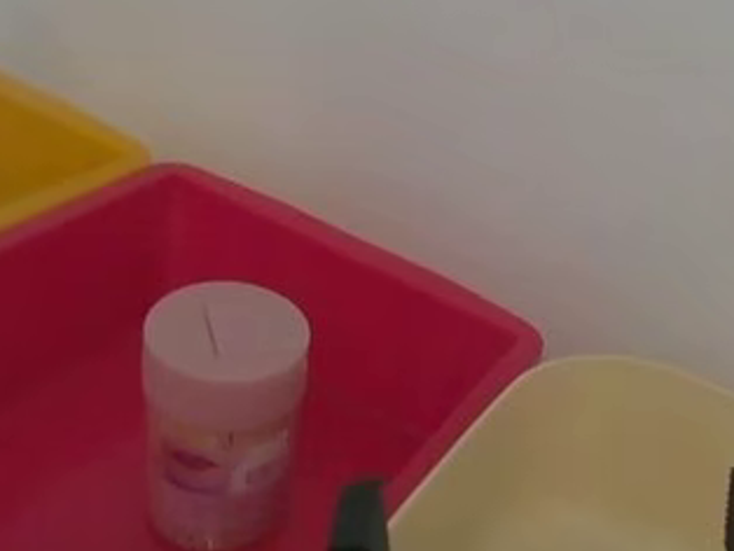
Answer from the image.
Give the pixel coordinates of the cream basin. (702, 416)
